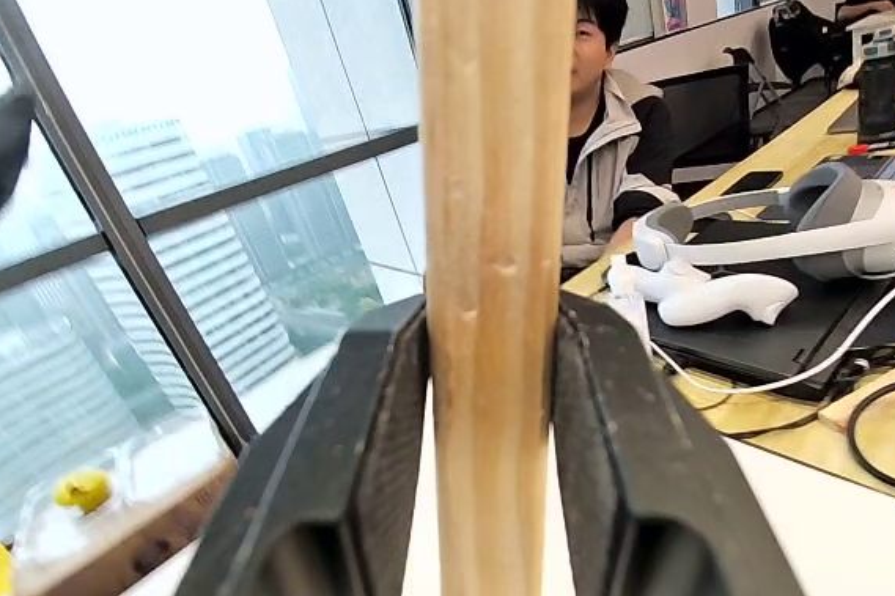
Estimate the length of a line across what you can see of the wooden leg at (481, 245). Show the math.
True size ~ 2.2 cm
Endpoints: (428, 245), (559, 245)
Size in pixels = 559 - 428 = 131 px
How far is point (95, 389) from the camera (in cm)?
130.3
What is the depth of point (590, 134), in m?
1.047
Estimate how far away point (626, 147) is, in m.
1.006
